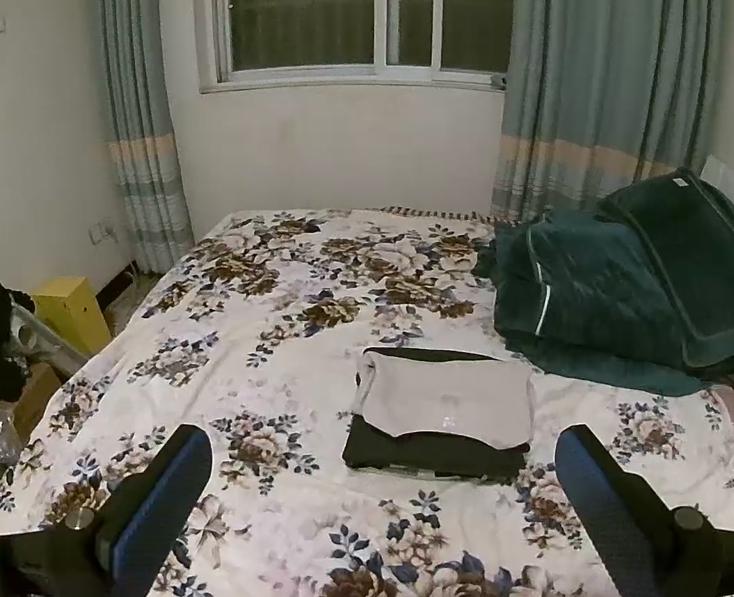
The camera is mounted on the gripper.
depth of point (x=354, y=193)
Answer:
6.1 feet
depth of point (x=680, y=232)
Answer:
3.1 feet
depth of point (x=25, y=317)
Answer:
3.9 feet
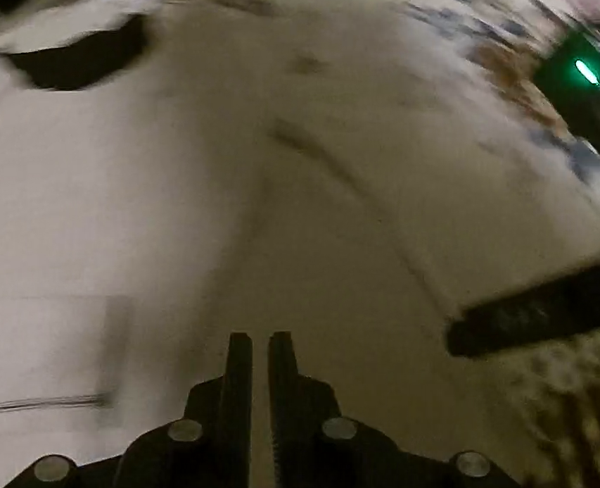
depth of point (x=176, y=302)
Answer:
0.8 feet
depth of point (x=266, y=186)
Answer:
1.0 feet
depth of point (x=227, y=82)
Answer:
1.1 feet
